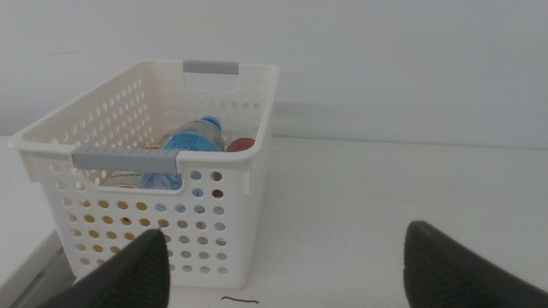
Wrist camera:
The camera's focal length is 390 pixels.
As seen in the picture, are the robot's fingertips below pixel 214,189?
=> Yes
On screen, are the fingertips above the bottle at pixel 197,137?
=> No
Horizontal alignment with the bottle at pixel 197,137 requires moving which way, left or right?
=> Left
